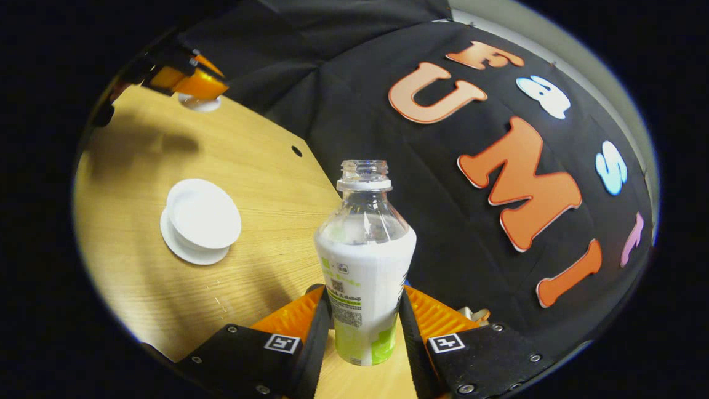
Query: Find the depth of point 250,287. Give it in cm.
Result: About 18.9 cm.
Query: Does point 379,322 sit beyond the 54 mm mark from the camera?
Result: Yes.
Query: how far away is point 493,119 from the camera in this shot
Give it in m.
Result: The camera is 0.451 m from point 493,119.
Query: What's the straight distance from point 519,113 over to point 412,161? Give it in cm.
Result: Just about 42.9 cm.
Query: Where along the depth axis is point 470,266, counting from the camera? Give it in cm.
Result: 45.0 cm.
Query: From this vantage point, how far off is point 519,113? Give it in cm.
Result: Depth: 41.2 cm.
